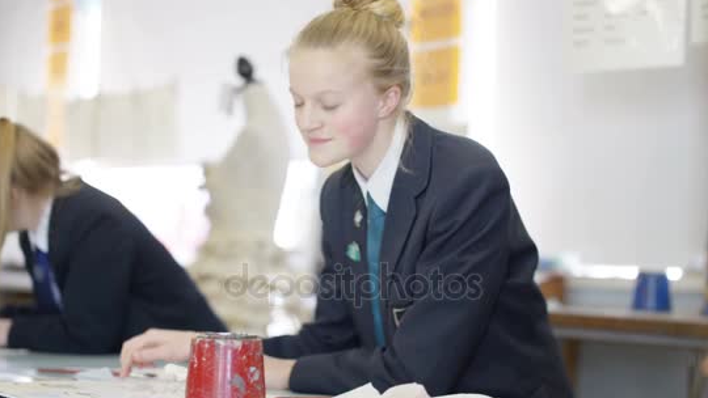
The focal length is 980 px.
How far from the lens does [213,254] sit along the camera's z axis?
3901 millimetres

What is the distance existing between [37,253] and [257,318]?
155 cm

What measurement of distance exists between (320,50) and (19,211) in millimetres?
1033

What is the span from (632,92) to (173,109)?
2.00 meters

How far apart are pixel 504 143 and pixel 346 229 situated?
73.0 inches

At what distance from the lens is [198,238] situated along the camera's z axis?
13.2 ft

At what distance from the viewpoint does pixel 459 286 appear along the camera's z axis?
1.32m

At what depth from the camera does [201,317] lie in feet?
7.49

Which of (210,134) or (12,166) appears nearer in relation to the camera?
(12,166)

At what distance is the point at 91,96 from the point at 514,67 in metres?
2.18

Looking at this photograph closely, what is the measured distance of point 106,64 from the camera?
15.0 ft

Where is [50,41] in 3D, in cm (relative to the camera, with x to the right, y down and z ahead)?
(-149, -78, 484)

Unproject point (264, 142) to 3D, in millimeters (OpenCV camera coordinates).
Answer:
(-350, -222, 3832)

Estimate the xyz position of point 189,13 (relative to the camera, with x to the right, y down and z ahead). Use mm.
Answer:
(-715, -807, 4280)

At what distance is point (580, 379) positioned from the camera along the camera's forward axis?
3.39 m

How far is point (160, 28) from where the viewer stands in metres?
4.37

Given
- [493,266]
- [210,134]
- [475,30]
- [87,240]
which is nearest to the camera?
[493,266]

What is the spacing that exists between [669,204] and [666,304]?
0.31 meters

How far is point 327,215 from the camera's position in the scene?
1.66 meters

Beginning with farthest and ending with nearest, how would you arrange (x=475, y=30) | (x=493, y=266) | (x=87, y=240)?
(x=475, y=30)
(x=87, y=240)
(x=493, y=266)

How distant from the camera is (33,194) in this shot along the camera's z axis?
221 centimetres

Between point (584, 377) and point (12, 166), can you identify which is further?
point (584, 377)

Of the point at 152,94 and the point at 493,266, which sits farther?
the point at 152,94
